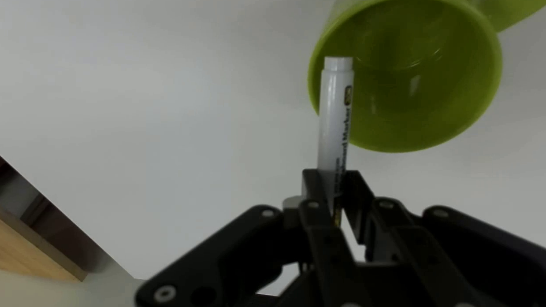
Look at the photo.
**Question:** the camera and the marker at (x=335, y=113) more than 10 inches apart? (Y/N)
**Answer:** N.

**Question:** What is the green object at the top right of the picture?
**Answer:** A green cup or mug.

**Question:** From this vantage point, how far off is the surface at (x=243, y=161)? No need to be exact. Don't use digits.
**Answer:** Fourteen inches.

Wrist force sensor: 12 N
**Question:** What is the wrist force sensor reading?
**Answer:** 12 N.

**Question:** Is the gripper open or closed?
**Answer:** Closed, around an object.

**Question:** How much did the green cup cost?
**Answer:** Can't tell from the photo.

